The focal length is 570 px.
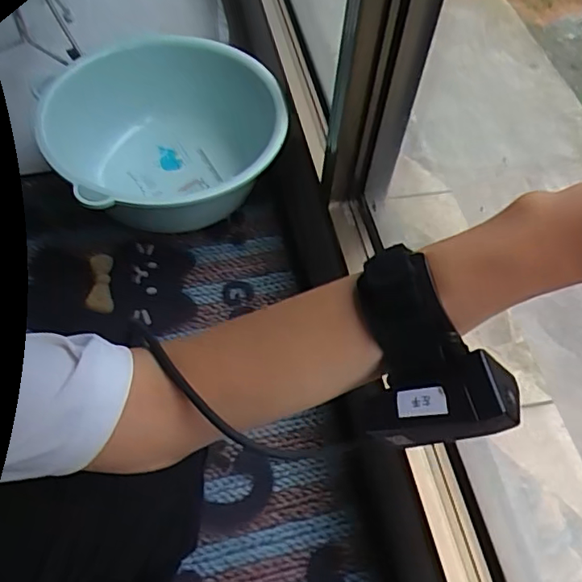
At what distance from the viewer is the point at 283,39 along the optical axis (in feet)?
3.03

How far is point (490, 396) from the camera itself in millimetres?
249

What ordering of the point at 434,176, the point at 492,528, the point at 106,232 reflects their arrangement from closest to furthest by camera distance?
the point at 492,528, the point at 434,176, the point at 106,232

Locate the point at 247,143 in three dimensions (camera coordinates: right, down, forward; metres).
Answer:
(-0.071, -0.237, 0.924)

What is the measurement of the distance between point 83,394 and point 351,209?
48.8 cm

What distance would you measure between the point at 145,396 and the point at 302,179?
581mm

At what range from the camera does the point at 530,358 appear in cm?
63.4

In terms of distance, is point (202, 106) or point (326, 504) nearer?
point (326, 504)

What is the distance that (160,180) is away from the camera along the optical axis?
3.020ft

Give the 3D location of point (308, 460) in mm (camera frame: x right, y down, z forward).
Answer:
(21, 207, 702)

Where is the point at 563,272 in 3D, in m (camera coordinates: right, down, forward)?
(0.116, -0.008, 0.244)

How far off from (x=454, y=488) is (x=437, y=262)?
1.081ft

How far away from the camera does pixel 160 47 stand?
90.0cm

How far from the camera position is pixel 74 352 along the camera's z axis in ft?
0.95

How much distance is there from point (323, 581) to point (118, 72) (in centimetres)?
78.0

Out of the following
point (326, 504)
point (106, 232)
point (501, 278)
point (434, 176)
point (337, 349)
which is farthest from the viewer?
point (106, 232)

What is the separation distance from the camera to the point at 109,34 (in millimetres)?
1211

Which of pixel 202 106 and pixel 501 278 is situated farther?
pixel 202 106

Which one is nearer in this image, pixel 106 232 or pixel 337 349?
pixel 337 349

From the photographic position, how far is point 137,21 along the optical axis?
1.17m

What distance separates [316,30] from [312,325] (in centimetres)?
81.4

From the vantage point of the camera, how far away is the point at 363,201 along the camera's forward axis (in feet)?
2.28

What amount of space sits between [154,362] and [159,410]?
28 mm
